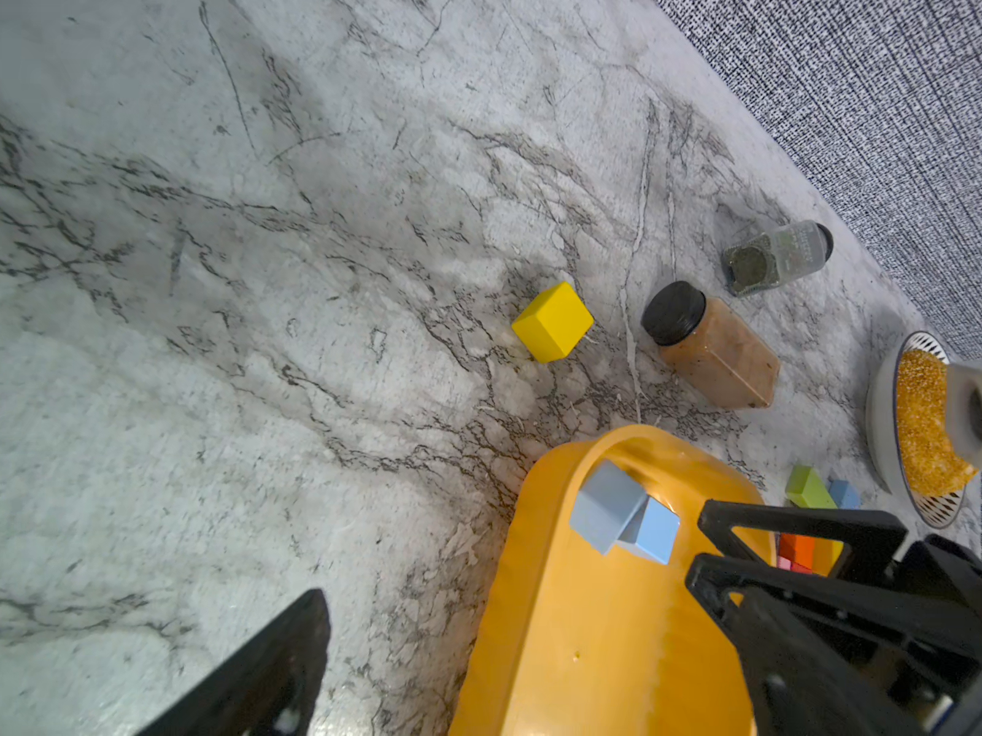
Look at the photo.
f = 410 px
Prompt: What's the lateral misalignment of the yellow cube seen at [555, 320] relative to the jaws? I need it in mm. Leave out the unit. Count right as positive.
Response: 17

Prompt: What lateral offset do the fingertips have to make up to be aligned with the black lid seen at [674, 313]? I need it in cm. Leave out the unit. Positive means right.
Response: 9.7

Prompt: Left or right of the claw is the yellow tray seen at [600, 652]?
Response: right

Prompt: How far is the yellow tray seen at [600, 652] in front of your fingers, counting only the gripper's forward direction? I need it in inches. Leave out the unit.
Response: 3.5

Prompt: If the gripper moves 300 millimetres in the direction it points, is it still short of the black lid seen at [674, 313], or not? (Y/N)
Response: N

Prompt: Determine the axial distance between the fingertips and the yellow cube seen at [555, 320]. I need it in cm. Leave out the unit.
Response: 15.1

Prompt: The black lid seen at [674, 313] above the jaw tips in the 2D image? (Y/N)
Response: Y

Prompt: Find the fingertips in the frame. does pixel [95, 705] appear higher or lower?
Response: lower

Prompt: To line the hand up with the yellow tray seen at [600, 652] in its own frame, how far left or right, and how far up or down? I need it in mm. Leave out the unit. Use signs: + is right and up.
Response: (46, -166)

